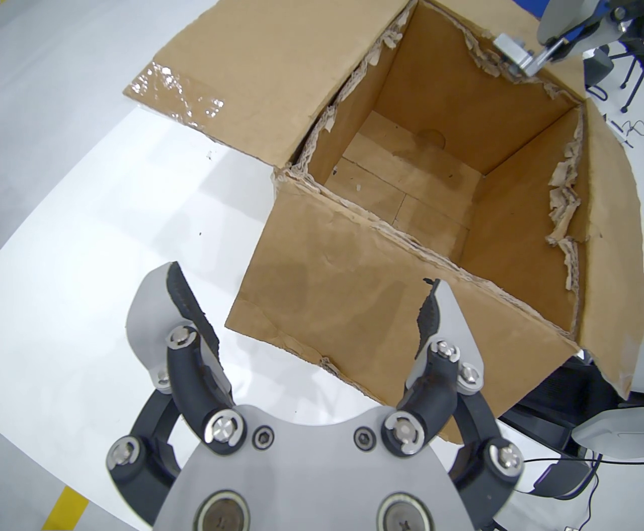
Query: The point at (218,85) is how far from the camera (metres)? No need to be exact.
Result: 0.15 m
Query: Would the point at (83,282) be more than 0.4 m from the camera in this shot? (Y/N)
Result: N
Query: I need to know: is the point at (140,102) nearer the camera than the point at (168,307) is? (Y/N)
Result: N
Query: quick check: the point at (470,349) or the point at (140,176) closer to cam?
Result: the point at (470,349)
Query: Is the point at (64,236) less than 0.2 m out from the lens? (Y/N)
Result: N
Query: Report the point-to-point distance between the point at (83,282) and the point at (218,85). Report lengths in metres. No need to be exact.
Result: 0.26 m
